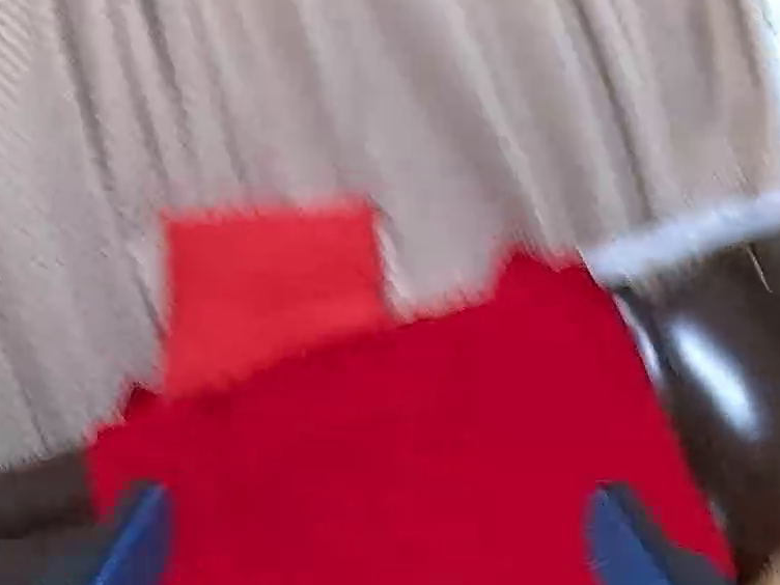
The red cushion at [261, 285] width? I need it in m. 0.390
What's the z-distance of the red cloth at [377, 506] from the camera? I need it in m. 0.871
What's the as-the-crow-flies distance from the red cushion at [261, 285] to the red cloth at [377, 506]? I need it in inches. 17.7
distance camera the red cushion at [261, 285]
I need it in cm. 111.7
